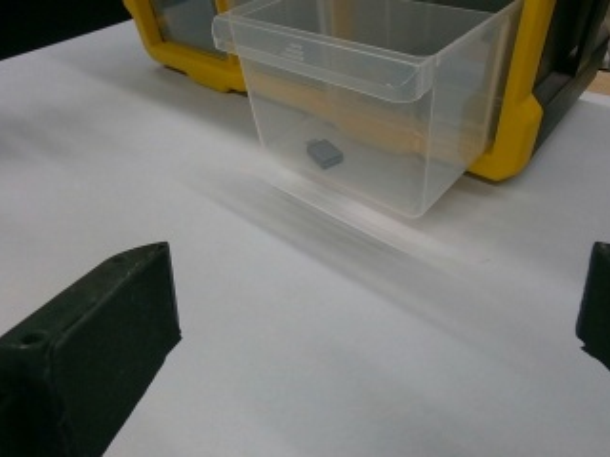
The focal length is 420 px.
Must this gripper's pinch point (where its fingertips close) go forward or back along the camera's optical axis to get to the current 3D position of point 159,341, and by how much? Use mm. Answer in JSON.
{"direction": "back", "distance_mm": 28}

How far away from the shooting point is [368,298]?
19.4 cm

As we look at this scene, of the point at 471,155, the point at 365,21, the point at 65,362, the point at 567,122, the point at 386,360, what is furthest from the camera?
the point at 567,122

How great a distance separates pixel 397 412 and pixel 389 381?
0.01 meters

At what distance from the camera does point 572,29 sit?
21.4 centimetres

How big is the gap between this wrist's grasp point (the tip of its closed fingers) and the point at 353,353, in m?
0.08

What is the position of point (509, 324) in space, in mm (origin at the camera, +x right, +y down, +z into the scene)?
(89, 42, 173)

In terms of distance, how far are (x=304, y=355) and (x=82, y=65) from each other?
0.46 metres

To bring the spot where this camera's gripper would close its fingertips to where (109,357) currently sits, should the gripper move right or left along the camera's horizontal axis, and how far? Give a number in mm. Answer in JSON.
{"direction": "left", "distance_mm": 49}

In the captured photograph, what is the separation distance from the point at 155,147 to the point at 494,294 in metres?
0.26

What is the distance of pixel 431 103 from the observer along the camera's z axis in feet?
0.51

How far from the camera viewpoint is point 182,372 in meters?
0.18

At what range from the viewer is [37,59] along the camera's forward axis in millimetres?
516

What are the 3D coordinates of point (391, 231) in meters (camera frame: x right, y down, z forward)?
(0.048, 0.002, 0.225)

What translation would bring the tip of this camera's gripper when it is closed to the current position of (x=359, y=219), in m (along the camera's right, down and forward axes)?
(0.013, -0.011, 0.124)

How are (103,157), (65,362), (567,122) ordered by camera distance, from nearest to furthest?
(65,362), (567,122), (103,157)

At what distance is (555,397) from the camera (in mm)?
147

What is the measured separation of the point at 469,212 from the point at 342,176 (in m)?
0.08

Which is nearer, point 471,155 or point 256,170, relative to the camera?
point 471,155

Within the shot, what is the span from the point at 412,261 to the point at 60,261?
0.637 ft

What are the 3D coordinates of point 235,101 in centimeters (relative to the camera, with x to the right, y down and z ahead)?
(-6.0, -11.1, 37.0)

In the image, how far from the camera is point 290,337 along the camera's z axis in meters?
0.18

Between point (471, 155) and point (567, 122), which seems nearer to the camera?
point (471, 155)

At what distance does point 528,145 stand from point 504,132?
0.02 m

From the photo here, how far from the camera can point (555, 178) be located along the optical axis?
0.787ft

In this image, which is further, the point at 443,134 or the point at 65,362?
the point at 443,134

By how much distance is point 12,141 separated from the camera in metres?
0.36
